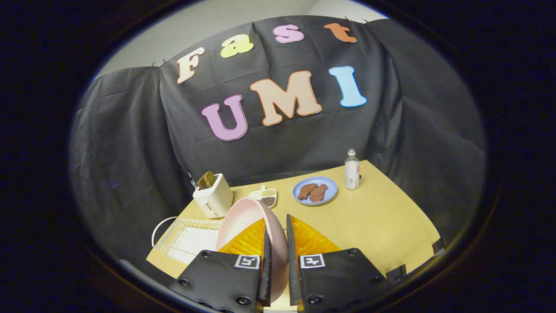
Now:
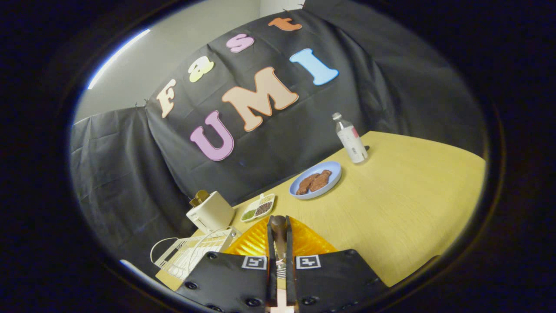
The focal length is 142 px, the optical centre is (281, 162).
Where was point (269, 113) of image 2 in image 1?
[290, 115]
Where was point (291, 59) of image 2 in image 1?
[330, 71]
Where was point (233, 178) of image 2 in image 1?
[234, 161]
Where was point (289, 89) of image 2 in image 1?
[317, 100]
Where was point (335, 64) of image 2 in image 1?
[367, 93]
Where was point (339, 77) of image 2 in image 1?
[365, 106]
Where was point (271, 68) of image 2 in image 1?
[308, 73]
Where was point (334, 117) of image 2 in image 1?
[349, 151]
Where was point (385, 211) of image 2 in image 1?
[356, 229]
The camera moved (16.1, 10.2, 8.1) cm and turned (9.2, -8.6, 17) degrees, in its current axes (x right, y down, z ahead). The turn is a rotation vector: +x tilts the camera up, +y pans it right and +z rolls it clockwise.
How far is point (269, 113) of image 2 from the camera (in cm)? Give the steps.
In image 1: (290, 115)
Lens distortion: too large to triangulate
Estimated depth ≈ 72.5 cm
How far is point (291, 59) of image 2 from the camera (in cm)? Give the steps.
In image 1: (330, 71)
Lens distortion: too large to triangulate
Estimated depth ≈ 60.6 cm
